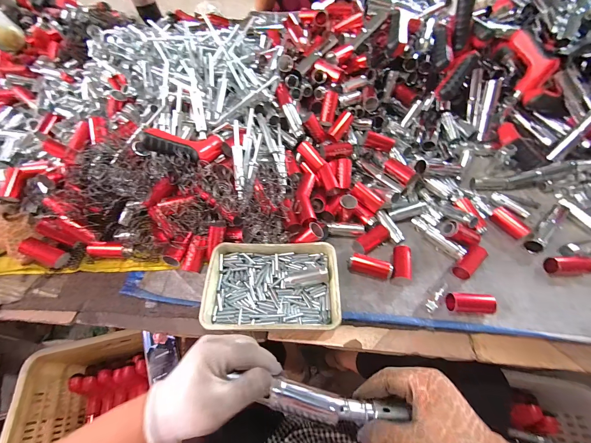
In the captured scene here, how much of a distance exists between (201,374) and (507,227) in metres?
0.55

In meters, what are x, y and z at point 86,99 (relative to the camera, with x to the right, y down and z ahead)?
(-0.503, -0.295, 0.619)

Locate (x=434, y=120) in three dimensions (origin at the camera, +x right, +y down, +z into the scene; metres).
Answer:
(0.319, -0.232, 0.591)

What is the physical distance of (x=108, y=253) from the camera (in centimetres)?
45.6

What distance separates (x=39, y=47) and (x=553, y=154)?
1.44m

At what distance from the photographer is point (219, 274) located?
1.389 feet

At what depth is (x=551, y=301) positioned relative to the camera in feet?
1.32

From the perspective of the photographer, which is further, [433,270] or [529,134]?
[529,134]

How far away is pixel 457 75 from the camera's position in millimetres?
546

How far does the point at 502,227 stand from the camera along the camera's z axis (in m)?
0.48

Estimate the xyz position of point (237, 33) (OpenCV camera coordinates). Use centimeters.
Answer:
(-13.4, -43.3, 59.1)

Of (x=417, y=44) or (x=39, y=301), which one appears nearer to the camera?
(x=39, y=301)

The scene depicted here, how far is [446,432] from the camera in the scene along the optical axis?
22.0 centimetres

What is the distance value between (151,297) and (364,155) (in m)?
0.48

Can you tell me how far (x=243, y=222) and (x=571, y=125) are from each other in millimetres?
689

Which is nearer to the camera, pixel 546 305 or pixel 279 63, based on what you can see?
pixel 546 305

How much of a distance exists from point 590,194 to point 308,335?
610mm

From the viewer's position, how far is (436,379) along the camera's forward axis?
247 mm

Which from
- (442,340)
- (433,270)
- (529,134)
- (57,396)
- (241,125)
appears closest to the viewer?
(442,340)

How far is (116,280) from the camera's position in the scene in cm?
44.1

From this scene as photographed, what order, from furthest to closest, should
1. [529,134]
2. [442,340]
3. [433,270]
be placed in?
1. [529,134]
2. [433,270]
3. [442,340]

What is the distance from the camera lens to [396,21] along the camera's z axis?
0.56 meters

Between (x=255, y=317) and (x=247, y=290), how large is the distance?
45mm
